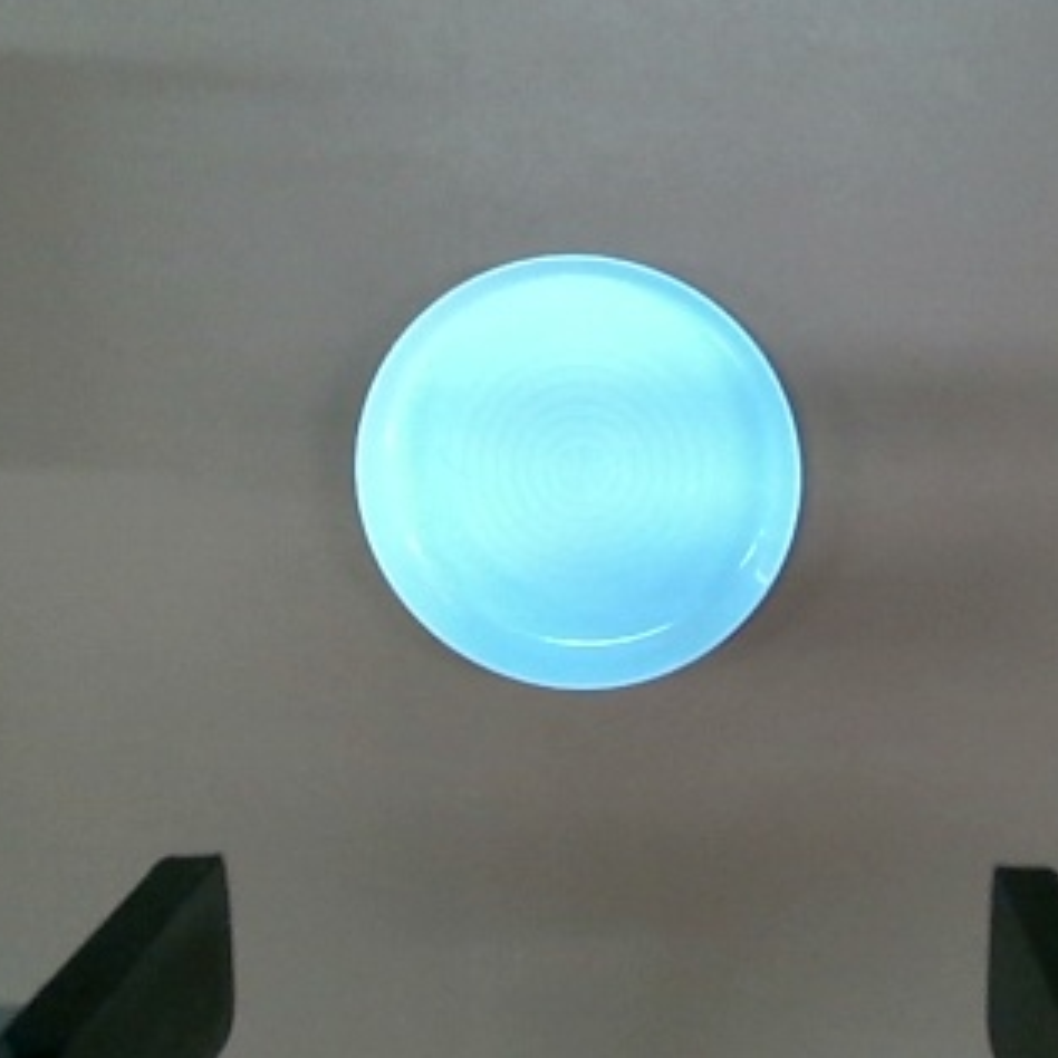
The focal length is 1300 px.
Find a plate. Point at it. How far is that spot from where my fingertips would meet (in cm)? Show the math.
Where the fingertips would meet: pixel (622, 898), depth ~ 16.4 cm
Plate: pixel (577, 436), depth ~ 54.5 cm
Ahead = object depth - fingertip depth = 54.5 - 16.4 = 38.1 cm
Right of the fingertips ~ -4.4 cm
Down from the fingertips ~ -5.6 cm
Total distance = sqrt(ahead**2 + right**2 + down**2) = sqrt(38.1**2 + (-4.4)**2 + (-5.6)**2) = 38.8 cm
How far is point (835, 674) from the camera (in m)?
0.567
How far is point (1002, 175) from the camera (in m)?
0.527
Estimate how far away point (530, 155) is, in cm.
53.0
